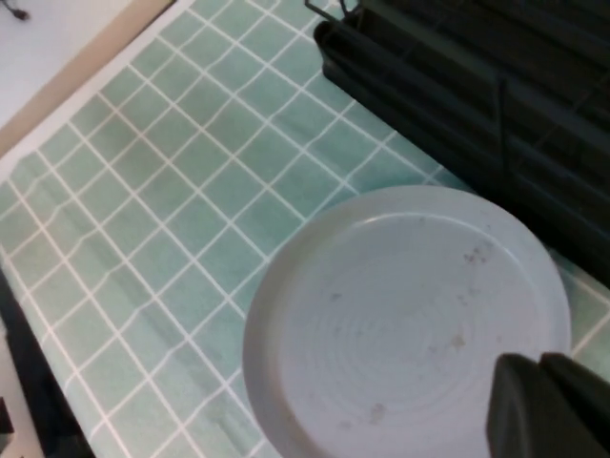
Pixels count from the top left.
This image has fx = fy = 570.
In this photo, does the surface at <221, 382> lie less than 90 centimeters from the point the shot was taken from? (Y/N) Y
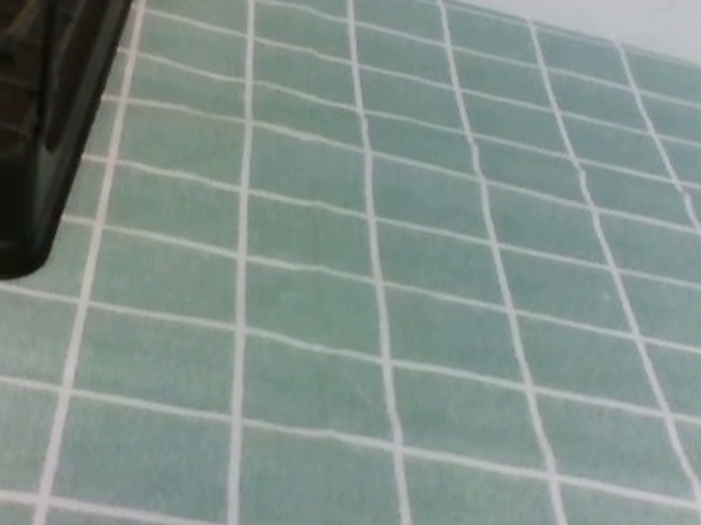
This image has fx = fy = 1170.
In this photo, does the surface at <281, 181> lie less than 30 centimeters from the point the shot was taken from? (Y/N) N
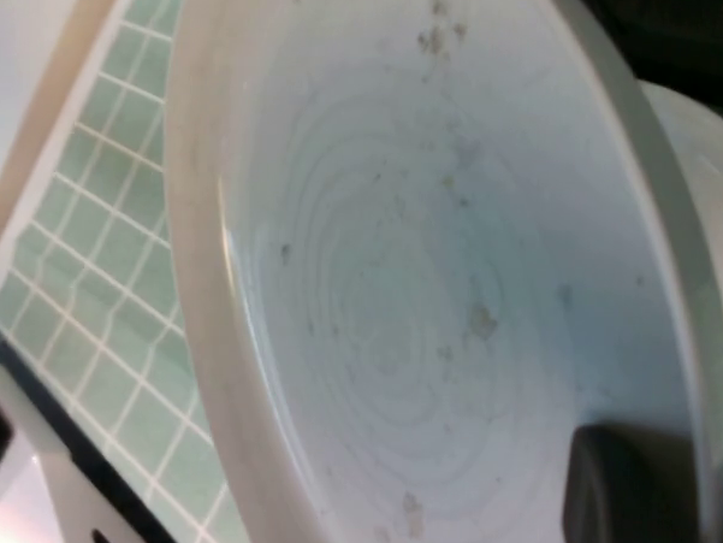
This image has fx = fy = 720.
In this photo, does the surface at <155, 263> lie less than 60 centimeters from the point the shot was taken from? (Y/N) Y
